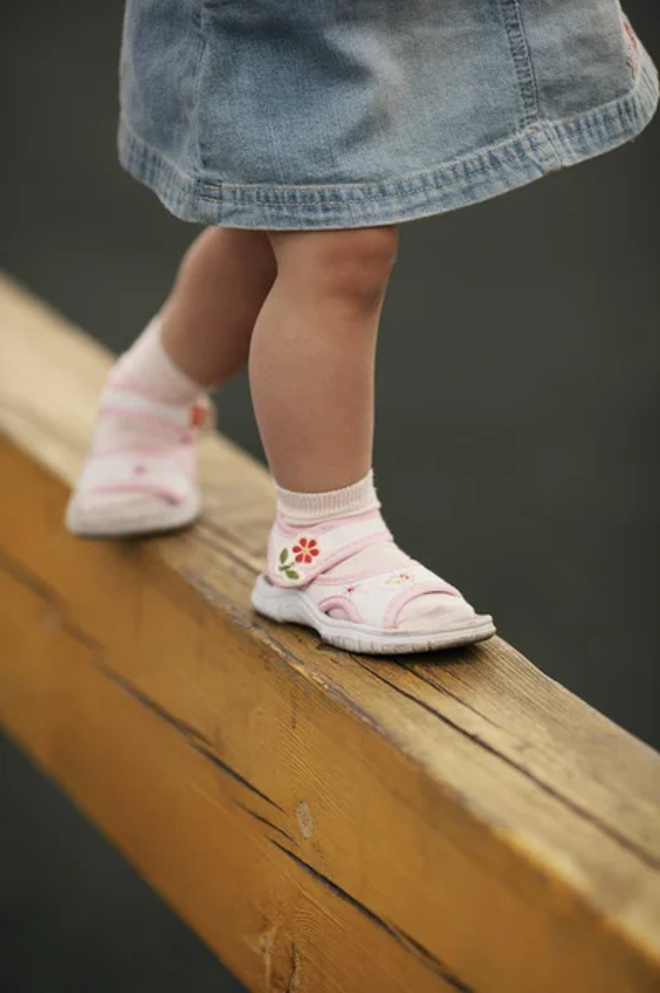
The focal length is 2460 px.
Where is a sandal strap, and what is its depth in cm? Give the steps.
Position in the image: (382, 594)
Endpoints: (316, 604), (450, 583)
Apparent span = √((450 - 316)² + (604 - 583)²) = 136 px
Physical span ≈ 7.6 cm
Depth = focal length × physical span / apparent span = 2460 × 7.6 / 136 = 137.5 cm
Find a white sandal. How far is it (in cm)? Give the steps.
Position in the image: (356, 591)
Endpoints: (268, 561), (490, 636)
Apparent span = √((490 - 268)² + (636 - 561)²) = 234 px
Physical span ≈ 13.3 cm
Depth = focal length × physical span / apparent span = 2460 × 13.3 / 234 = 139.8 cm
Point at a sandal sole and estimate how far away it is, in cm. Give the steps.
Position in the image: (363, 633)
Endpoints: (252, 604), (492, 636)
Apparent span = √((492 - 252)² + (636 - 604)²) = 242 px
Physical span ≈ 13.6 cm
Depth = focal length × physical span / apparent span = 2460 × 13.6 / 242 = 138.2 cm
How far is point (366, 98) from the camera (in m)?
1.314
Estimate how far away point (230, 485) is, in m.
1.683
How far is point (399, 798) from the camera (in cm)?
128.0
